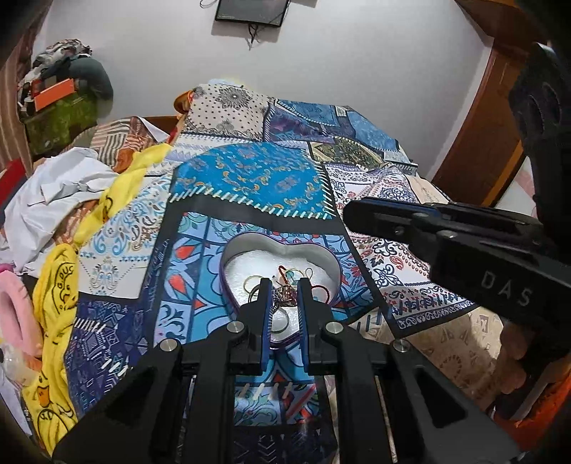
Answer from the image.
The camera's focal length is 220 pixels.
**Which one is deeper in the image, pixel [232, 272] or the patchwork bedspread at pixel [249, 174]?
a. the patchwork bedspread at pixel [249, 174]
b. pixel [232, 272]**
a.

**camera to pixel [313, 237] longer than camera to the heart-shaped white tin at pixel [249, 250]?
a. No
b. Yes**
b.

**So how much further back is pixel [293, 358] than pixel [389, 206], then?
a. 1.6 in
b. 3.0 in**
a.

**From this vantage point, how far off is pixel [442, 352]?
a. 2.7 in
b. 1.6 in
c. 4.7 in
d. 8.0 in**
c.

**Please tell me the depth of pixel [283, 311] as seen from the camera.
a. 6.0 in
b. 8.9 in
c. 2.7 in
d. 4.0 in**
a.

**what is distance of pixel [436, 329] to the camera
a. 11.4 in
b. 5.2 in**
b.

